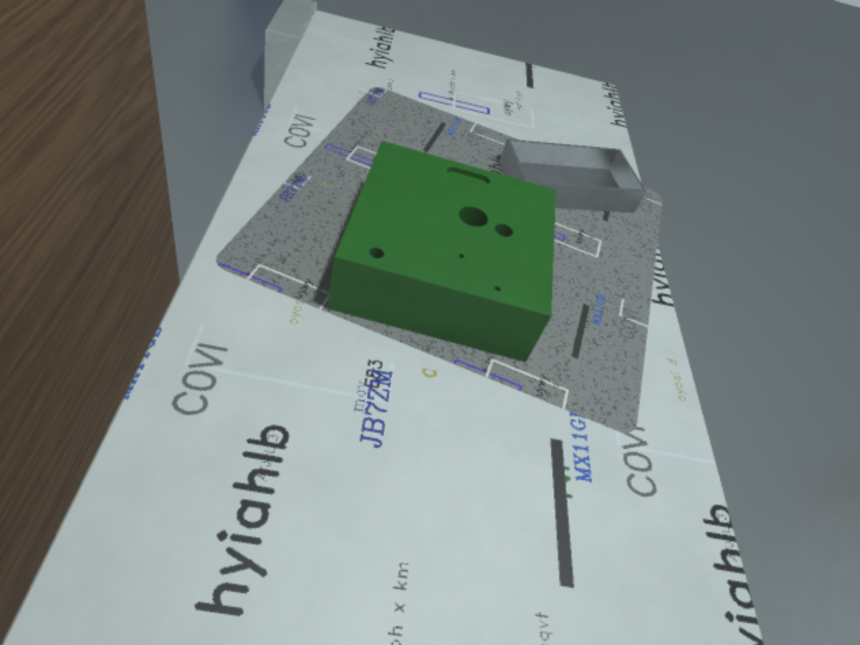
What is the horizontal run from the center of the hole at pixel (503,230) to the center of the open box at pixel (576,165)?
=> 23 cm.
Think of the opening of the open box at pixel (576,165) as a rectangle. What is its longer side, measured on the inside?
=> 15 cm.
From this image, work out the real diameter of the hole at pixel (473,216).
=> 3 cm.
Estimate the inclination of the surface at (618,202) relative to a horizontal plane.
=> 90 degrees.
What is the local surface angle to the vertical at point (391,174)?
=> 90 degrees.
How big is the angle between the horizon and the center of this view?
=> 47 degrees.
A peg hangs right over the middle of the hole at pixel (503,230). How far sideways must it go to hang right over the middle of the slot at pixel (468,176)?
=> 8 cm.
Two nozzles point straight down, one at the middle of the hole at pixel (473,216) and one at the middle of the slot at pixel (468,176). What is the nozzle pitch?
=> 7 cm.
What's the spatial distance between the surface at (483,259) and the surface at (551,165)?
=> 31 cm.
